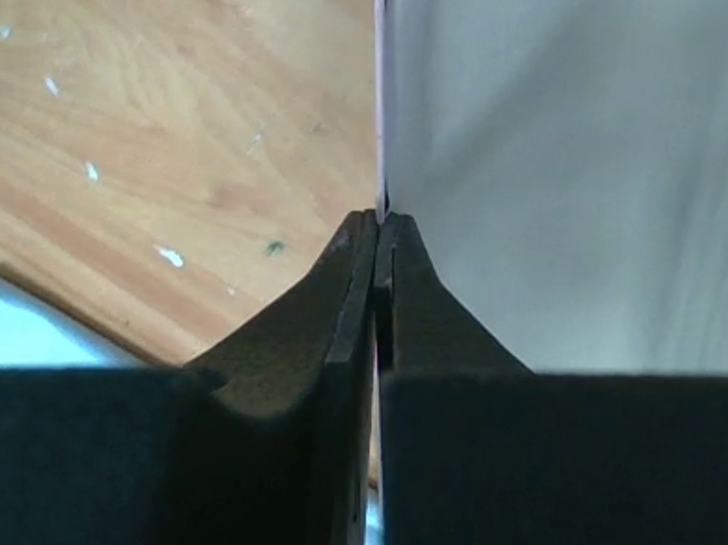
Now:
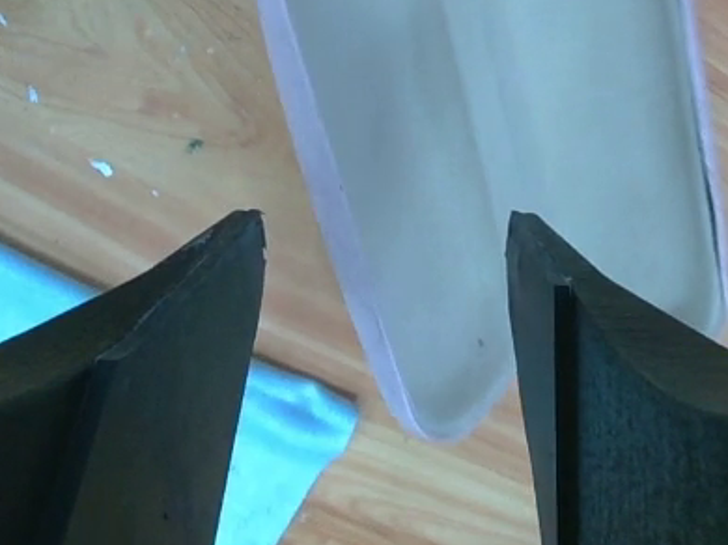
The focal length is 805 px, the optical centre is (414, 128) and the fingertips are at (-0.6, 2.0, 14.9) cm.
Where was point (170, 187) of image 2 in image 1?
[248, 287]
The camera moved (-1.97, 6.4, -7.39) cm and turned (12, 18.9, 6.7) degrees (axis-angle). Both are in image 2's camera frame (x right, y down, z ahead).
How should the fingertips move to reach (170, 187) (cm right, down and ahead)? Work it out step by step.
Match in image 1: (248, 287)
Lens distortion: small
Without the rotation = (248, 287) rotated by (-12, -18.9, -6.7) degrees = (-51, 551)
Parallax in y = 551 − 187 = 364 px
Pixels from centre = 551 − 128 = 423 px
Depth = (focal length × move down − pixels from centre × move ahead) ÷ parallax = (805 × 6.4 − 423 × (-7.39)) ÷ 364 = (5152 − (-3125.97)) ÷ 364 = 8277.97 ÷ 364 = 22.7 cm
Right of the camera = (x − centre x) × depth ÷ focal length = (170 − 414) × 22.7 ÷ 805 = -6.9 cm
Down from the camera = (y − centre y) × depth ÷ focal length = (187 − 128) × 22.7 ÷ 805 = 1.7 cm
Offset = (right, down, depth) − fingertips = (-6.9, 1.7, 22.7) − (-0.6, 2.0, 14.9) = (-6.3, -0.3, 7.8) cm
Between the fingers? no
